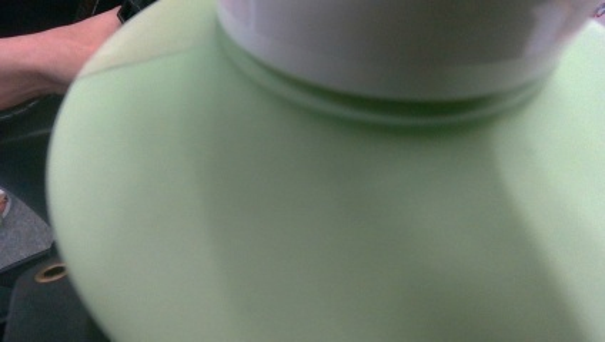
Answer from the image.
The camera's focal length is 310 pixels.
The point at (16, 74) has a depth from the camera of 26.5 cm.
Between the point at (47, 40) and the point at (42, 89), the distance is 4.4 cm.
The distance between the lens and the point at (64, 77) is 25.8 cm.
